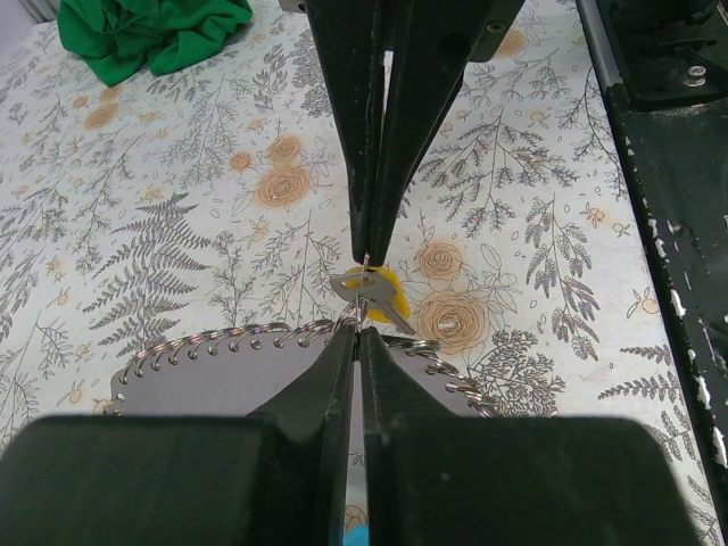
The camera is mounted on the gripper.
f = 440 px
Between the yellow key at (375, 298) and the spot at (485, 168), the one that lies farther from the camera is the spot at (485, 168).
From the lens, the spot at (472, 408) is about 6.1 inches away.
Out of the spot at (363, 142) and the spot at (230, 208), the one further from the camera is the spot at (230, 208).
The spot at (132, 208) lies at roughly 14.5 inches from the camera.
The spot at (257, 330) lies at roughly 6.6 inches from the camera.
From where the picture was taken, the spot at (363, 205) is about 5.5 inches away.
